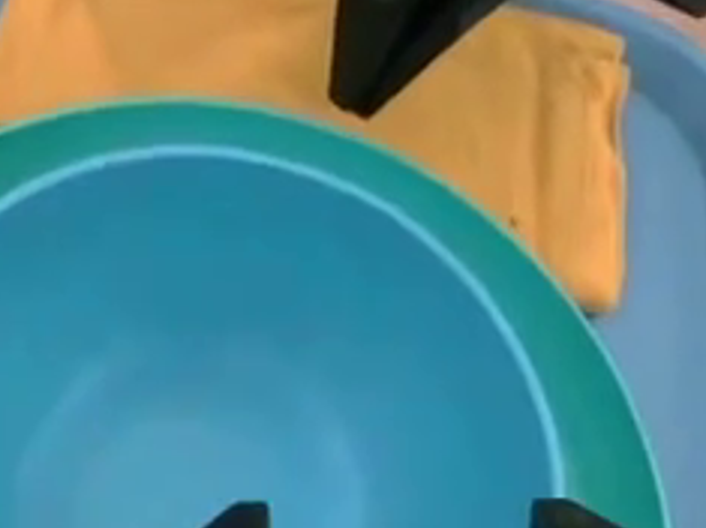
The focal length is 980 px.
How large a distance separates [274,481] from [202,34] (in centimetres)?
17.0

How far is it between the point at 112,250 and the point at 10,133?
5.0 centimetres

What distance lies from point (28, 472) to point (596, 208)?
0.727 feet

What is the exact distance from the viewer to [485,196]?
0.35 m

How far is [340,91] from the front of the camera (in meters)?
0.32

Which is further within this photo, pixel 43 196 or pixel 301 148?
pixel 301 148

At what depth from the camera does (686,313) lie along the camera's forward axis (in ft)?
1.21

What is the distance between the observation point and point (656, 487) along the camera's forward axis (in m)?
0.28

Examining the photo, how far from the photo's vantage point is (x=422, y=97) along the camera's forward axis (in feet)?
1.20

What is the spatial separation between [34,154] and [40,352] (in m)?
0.06

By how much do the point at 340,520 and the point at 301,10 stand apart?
19.8 cm

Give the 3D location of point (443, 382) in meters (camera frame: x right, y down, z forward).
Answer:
(0.022, 0.030, 0.246)

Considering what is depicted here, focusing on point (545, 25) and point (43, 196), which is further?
point (545, 25)

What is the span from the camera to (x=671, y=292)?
1.219 feet

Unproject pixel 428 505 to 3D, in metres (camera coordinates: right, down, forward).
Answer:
(0.019, 0.061, 0.240)

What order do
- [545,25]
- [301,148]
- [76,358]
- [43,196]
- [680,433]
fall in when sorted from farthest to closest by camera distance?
[545,25]
[680,433]
[301,148]
[76,358]
[43,196]

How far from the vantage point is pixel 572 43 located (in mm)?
394

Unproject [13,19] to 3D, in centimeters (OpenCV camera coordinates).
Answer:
(-11.0, -7.8, 31.7)

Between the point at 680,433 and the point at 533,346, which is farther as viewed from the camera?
the point at 680,433

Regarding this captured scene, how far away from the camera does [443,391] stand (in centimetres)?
24.6

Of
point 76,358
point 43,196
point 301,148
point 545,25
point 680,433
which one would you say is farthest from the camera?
point 545,25

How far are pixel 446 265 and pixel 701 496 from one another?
0.15 m

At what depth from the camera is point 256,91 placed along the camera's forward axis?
344 millimetres
